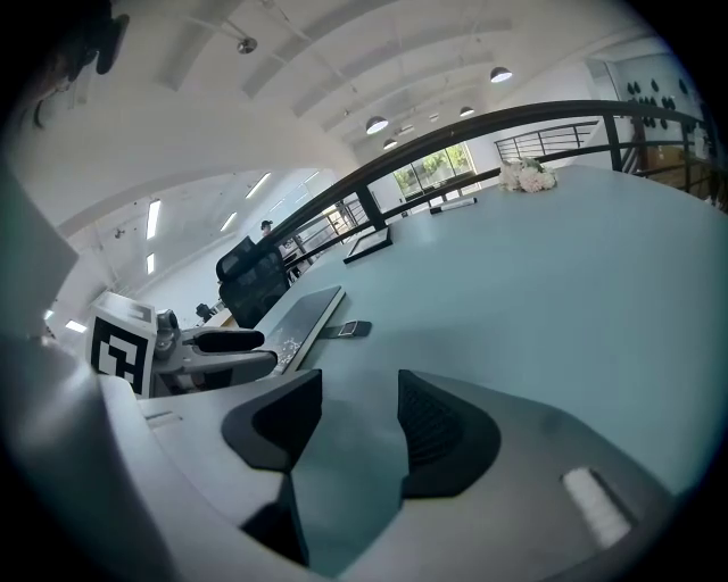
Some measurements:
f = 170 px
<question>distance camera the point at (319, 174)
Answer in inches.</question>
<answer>About 170.3 inches from the camera.</answer>
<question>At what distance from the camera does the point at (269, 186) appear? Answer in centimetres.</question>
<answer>That's 419.8 centimetres.</answer>
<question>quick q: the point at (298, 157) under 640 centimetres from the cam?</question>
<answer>Yes</answer>
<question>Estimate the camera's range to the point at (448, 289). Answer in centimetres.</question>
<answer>Roughly 20.1 centimetres from the viewpoint.</answer>
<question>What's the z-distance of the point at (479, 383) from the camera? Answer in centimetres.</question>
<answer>10.2 centimetres or so.</answer>
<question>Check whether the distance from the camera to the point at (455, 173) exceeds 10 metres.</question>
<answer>No</answer>
